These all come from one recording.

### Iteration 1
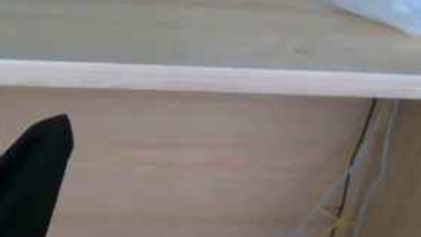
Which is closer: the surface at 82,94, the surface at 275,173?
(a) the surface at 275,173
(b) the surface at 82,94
(b)
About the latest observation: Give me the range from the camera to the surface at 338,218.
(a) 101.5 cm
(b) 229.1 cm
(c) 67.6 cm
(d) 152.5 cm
(a)

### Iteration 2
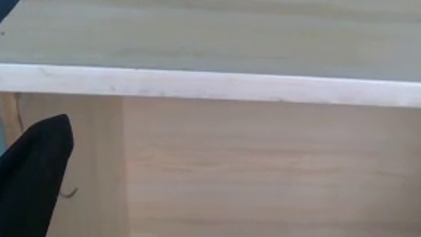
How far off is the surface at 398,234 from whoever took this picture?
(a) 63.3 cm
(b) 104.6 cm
(b)
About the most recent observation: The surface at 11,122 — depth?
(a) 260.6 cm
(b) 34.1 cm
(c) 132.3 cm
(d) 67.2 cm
(b)
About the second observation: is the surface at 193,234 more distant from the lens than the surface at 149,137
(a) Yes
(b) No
(a)
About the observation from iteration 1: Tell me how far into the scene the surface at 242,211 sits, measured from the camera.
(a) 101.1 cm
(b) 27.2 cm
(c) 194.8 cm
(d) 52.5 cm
(a)
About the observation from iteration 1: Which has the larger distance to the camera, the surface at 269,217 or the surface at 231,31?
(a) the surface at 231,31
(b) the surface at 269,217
(b)
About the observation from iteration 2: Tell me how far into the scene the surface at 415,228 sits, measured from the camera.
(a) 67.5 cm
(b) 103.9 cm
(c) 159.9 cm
(b)
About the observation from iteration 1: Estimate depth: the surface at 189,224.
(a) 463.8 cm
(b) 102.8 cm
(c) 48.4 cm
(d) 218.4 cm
(b)
